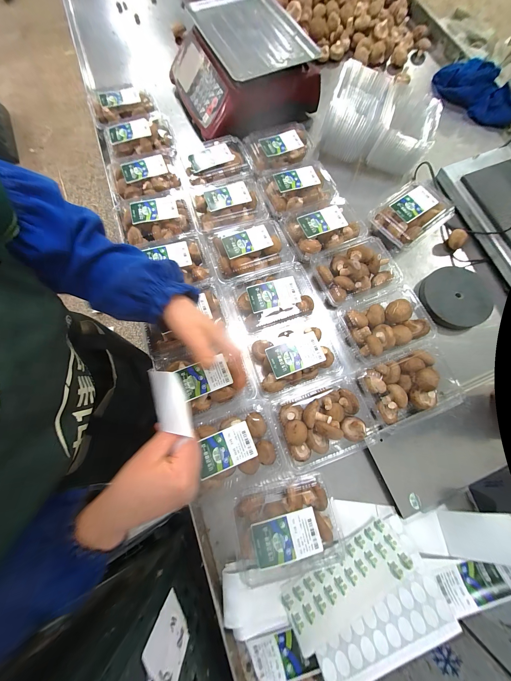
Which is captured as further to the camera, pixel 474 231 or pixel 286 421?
pixel 474 231

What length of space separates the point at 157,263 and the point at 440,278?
598 mm

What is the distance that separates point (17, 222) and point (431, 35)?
1322mm

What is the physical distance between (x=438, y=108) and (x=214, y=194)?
1.945 feet

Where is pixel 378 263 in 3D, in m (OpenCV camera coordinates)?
(0.265, -0.165, 0.484)

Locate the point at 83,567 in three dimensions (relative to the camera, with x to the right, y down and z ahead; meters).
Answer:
(-0.155, 0.205, 0.203)

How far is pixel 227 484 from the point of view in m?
0.411

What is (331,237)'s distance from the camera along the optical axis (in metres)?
0.512

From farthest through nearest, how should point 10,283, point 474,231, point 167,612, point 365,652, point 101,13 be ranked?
point 101,13, point 474,231, point 365,652, point 167,612, point 10,283

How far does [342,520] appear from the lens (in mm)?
394

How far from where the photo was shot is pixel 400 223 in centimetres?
51.7

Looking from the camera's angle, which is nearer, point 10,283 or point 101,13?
point 10,283

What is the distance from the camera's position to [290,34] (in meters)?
0.596

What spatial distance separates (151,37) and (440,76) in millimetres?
1024

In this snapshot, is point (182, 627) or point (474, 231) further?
point (474, 231)

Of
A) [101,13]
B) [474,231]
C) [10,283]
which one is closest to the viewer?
[10,283]

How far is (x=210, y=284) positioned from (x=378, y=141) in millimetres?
551

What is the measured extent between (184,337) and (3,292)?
0.493ft

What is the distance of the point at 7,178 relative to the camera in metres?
0.236

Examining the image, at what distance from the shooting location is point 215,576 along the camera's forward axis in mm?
385

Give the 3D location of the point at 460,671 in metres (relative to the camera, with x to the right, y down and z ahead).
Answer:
(0.402, 0.651, 0.441)

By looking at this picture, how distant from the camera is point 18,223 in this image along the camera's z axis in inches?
9.56

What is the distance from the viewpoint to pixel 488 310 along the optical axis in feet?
1.589
